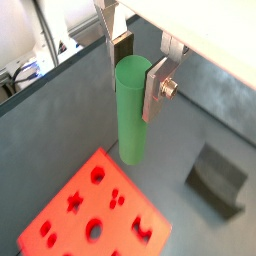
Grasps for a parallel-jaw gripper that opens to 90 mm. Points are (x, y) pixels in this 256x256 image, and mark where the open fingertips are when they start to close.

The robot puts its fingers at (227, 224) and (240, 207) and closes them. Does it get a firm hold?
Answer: No

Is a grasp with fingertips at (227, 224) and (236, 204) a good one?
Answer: No

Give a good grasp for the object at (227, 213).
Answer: [[193, 192], [206, 175]]

